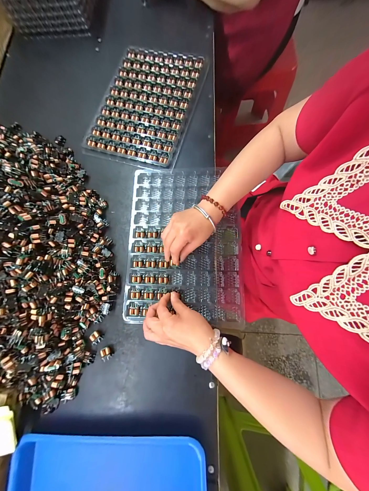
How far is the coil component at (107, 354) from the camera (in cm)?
33.8
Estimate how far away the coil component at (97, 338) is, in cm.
34.5
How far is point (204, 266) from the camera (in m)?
0.355
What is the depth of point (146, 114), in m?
0.423
